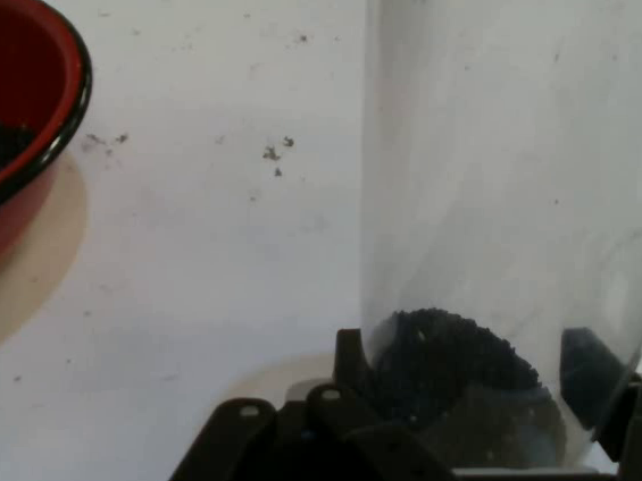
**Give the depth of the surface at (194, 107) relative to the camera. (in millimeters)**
311 millimeters, roughly.

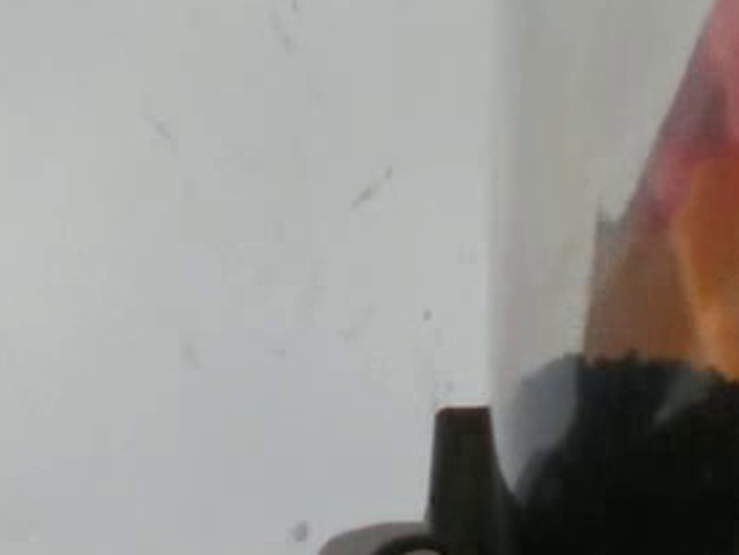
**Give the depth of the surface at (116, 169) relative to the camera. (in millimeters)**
349 millimeters, roughly.

